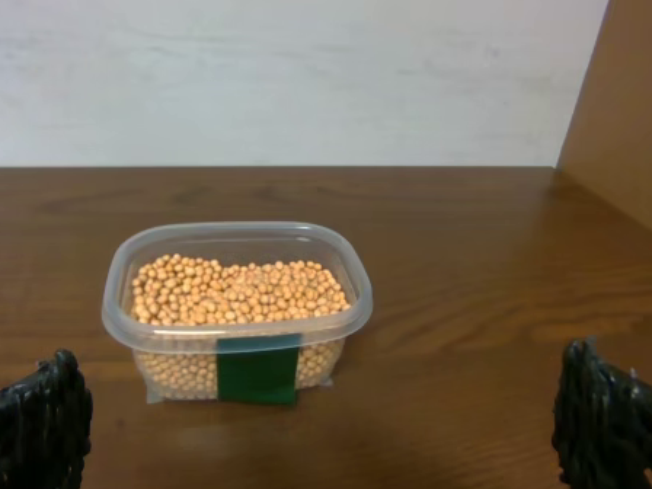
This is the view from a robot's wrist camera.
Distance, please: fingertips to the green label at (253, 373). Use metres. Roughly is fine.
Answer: 0.19
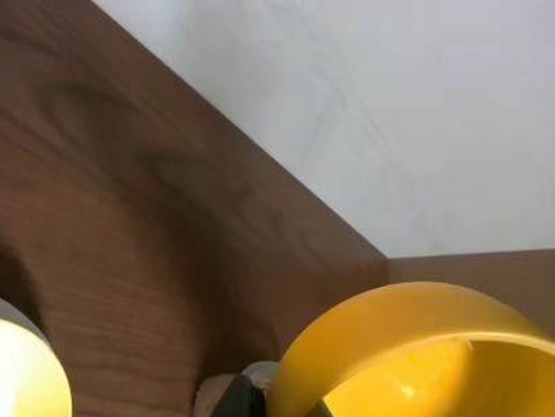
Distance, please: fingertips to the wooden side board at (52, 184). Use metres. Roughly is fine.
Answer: 0.31
